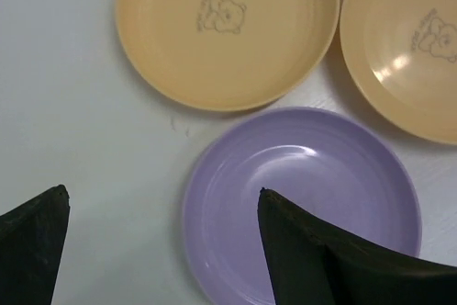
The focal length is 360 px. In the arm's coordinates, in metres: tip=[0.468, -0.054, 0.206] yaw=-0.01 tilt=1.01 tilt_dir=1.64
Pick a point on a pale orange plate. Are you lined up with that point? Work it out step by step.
Pale orange plate: at (228, 15)
Where the gripper would land, going straight down: (198, 199)
Error right in the picture ≈ 0.030 m
Error up in the picture ≈ 0.172 m
Picture right, in the arm's axes = (cos(yaw), sin(yaw)) = (cos(-0.01), sin(-0.01)) = (1.000, -0.010)
Picture up, in the arm's axes = (-sin(yaw), cos(yaw)) = (0.010, 1.000)
Move = error right × picture right + error up × picture up = 0.030 × (1.000, -0.010) + 0.172 × (0.010, 1.000) = (0.032, 0.172) m
New position = tip + move = (0.468, -0.054) + (0.032, 0.172) = (0.500, 0.118) m
Distance to move = √(0.032² + 0.172²) = 0.175 m
Lined up (within 0.02 m)? 0.175 ≥ 0.02, so no
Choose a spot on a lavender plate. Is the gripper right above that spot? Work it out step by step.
Lavender plate: at (309, 154)
Where the gripper would land, going straight down: (198, 199)
Error right in the picture ≈ 0.101 m
Error up in the picture ≈ 0.040 m
Picture right, in the arm's axes = (cos(yaw), sin(yaw)) = (cos(-0.01), sin(-0.01)) = (1.000, -0.010)
Picture up, in the arm's axes = (-sin(yaw), cos(yaw)) = (0.010, 1.000)
Move = error right × picture right + error up × picture up = 0.101 × (1.000, -0.010) + 0.040 × (0.010, 1.000) = (0.101, 0.039) m
New position = tip + move = (0.468, -0.054) + (0.101, 0.039) = (0.569, -0.015) m
Distance to move = √(0.101² + 0.039²) = 0.108 m
Lined up (within 0.02 m)? 0.108 ≥ 0.02, so no
